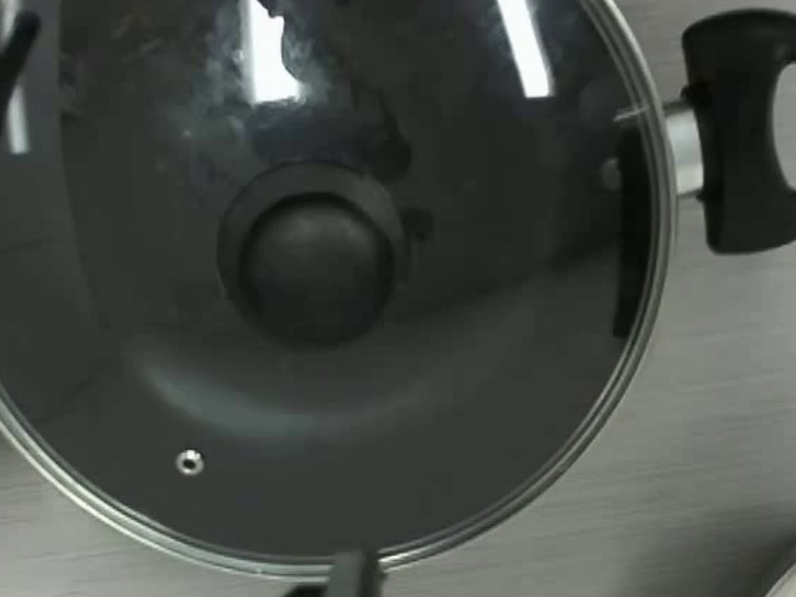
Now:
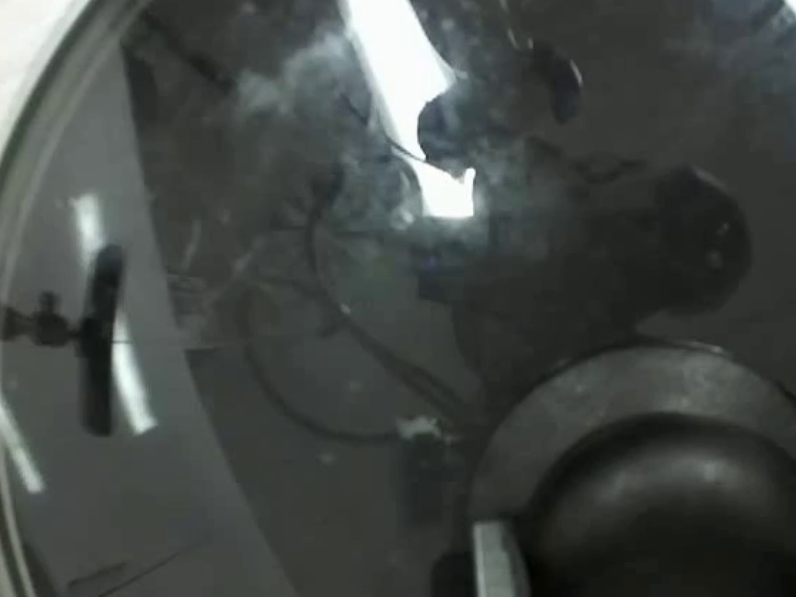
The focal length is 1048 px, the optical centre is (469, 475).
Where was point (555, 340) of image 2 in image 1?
[302, 149]
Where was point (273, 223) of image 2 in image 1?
[168, 29]
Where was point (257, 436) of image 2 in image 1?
[121, 145]
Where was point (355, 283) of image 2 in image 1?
[203, 79]
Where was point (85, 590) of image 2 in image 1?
out of view
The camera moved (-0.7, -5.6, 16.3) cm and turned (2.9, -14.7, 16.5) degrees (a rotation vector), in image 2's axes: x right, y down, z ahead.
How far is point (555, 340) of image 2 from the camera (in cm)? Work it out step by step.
Same point in image 1: (302, 149)
Lens distortion: small
With the camera's turn undone = (302, 149) rotated by (-2.9, 14.7, -16.5) degrees = (494, 232)
Shift in y = 232 − 340 = -108 px
Pixels from centre = 232 − 475 = -243 px
Depth = (focal length × move down − pixels from centre × move ahead) / shift = (1048 × (-5.6) − (-243) × 16.3) / (-108) = (-5868.8 − (-3960.9)) / (-108) = -1907.9 / (-108) = 17.7 cm
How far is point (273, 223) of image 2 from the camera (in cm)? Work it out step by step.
Same point in image 1: (168, 29)
Lens distortion: small
With the camera's turn undone = (168, 29) rotated by (-2.9, 14.7, -16.5) degrees = (346, 170)
Shift in x = 346 − 273 = 73 px
Pixels from centre = 346 − 469 = -123 px
Depth = (focal length × move right − pixels from centre × move ahead) / shift = (1048 × (-0.7) − (-123) × 16.3) / 73 = (-733.6 − (-2004.9)) / 73 = 1271.3 / 73 = 17.4 cm
